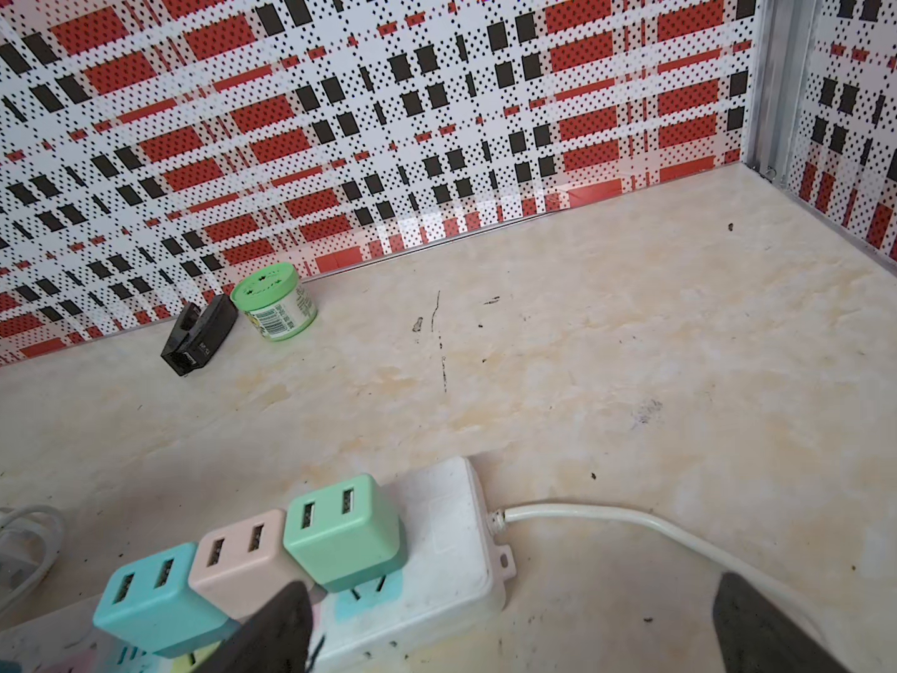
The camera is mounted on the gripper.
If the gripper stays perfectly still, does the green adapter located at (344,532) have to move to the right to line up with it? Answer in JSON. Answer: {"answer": true}
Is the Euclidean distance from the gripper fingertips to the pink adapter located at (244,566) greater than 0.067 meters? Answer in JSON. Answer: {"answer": true}
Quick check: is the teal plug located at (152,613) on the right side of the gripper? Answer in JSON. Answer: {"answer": false}
